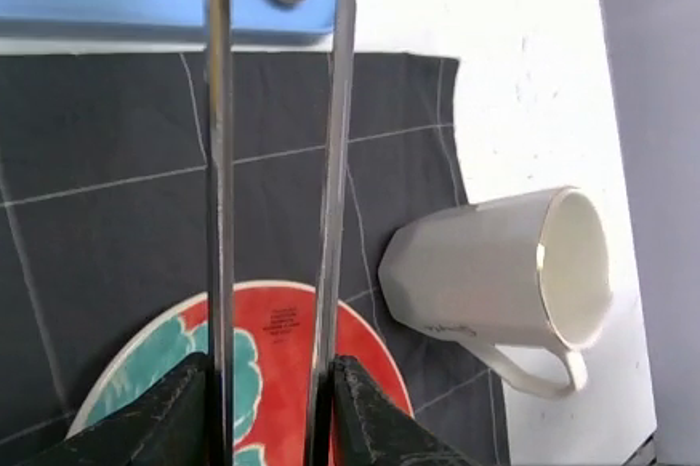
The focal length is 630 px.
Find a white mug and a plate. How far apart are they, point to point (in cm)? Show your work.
White mug: at (506, 271), depth ~ 30.7 cm
Plate: at (271, 308), depth ~ 30.4 cm
Gap in the image plane ~ 11.6 cm
Depth gap = 30.7 - 30.4 = 0.3 cm
Straight-line distance = sqrt(gap in the image plane**2 + depth gap**2) = sqrt(11.6**2 + 0.3**2) = 11.6 cm
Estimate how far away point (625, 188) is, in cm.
68.8
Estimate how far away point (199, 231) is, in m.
0.30
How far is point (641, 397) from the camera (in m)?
0.65
